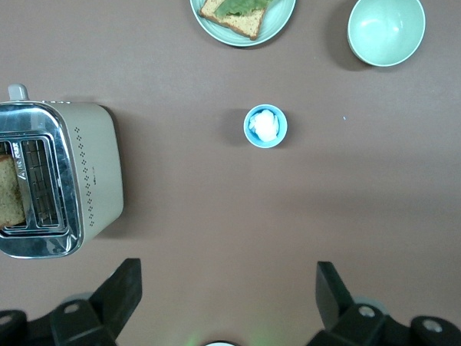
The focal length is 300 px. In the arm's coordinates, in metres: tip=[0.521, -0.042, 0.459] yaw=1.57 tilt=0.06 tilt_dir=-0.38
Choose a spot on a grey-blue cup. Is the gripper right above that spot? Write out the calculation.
Grey-blue cup: pixel (266, 126)
Spot straight below the gripper: (247, 163)
Offset right in the image ~ 0.039 m
Offset up in the image ~ 0.077 m
Image right, in the arm's axes = (cos(yaw), sin(yaw)) = (cos(1.57), sin(1.57)) = (0.001, 1.000)
Image up, in the arm's axes = (-sin(yaw), cos(yaw)) = (-1.000, 0.001)
Move = offset right * image right + offset up * image up = 0.039 * (0.001, 1.000) + 0.077 * (-1.000, 0.001) = (-0.077, 0.039) m
New position = tip + move = (0.521, -0.042) + (-0.077, 0.039) = (0.444, -0.003) m
Length of the move = sqrt((-0.077)**2 + 0.039**2) = 0.086 m
Lined up (within 0.02 m)? 0.086 >= 0.02, so no
